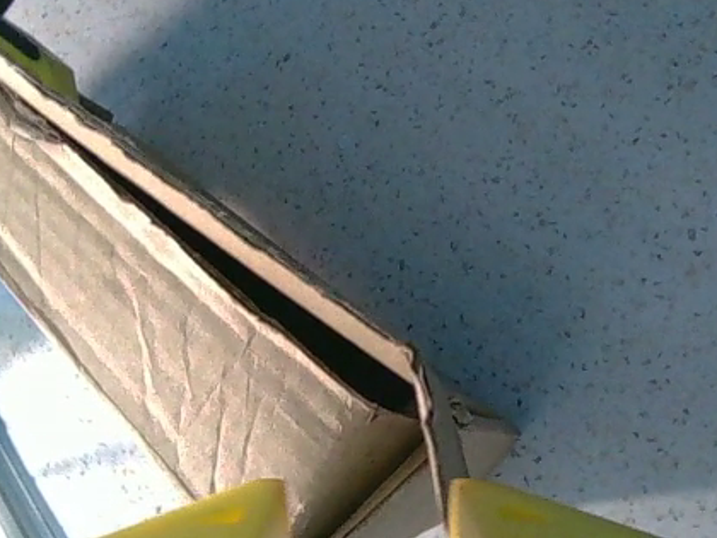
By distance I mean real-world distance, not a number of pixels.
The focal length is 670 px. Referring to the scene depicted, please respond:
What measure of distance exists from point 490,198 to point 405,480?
0.603ft

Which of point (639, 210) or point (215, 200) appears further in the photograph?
point (215, 200)

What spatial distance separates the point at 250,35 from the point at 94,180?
241 millimetres

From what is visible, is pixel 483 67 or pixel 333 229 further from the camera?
pixel 333 229

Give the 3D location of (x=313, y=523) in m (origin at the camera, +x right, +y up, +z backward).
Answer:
(-0.009, -0.051, -0.135)

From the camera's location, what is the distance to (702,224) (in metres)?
0.258

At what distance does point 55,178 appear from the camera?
175 millimetres

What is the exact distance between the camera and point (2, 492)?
0.426 metres

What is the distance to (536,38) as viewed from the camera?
0.298 m

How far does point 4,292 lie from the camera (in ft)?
1.479

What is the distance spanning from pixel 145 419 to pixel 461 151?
20.4 cm

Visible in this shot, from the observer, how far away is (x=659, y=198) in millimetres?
267

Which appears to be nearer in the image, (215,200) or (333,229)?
(333,229)

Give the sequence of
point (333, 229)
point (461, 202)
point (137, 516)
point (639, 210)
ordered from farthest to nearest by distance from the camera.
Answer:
point (137, 516) > point (333, 229) > point (461, 202) > point (639, 210)

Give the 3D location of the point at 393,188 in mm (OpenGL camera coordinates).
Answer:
(17, 39, -323)

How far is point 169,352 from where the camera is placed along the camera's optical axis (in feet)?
0.490

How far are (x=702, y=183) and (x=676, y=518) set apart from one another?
0.129 m

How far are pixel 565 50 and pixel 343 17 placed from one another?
4.70 inches

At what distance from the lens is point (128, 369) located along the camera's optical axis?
15.6 centimetres

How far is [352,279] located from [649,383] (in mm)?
140

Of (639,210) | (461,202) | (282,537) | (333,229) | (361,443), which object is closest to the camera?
(282,537)

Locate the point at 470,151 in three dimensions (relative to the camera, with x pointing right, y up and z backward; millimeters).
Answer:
(51, 54, -307)

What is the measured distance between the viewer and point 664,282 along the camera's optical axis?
0.859 feet
